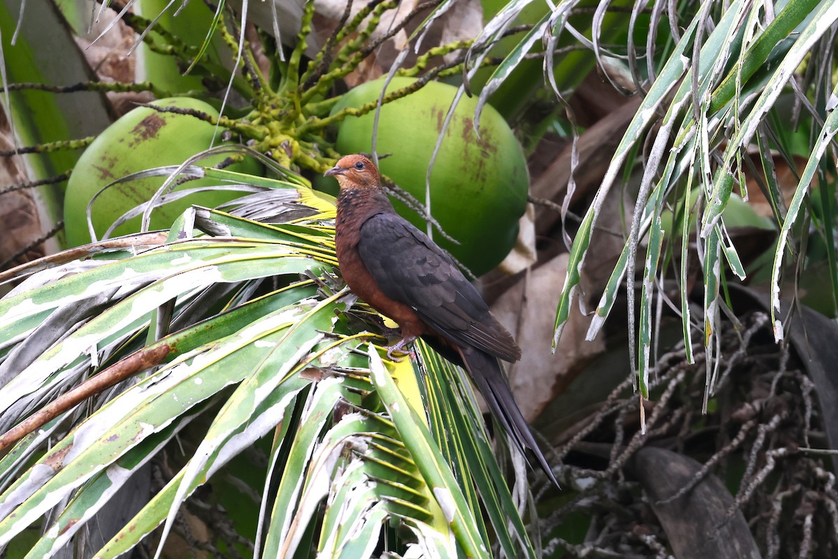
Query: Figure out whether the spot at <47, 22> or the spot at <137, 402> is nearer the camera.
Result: the spot at <137, 402>
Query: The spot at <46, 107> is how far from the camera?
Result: 117.9 cm
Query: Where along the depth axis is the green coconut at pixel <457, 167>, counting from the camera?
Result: 103.4 cm
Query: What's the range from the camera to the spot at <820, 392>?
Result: 108.6 cm
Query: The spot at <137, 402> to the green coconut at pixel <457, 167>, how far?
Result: 42.1 cm
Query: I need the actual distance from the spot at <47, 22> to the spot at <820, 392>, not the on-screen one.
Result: 84.7 cm
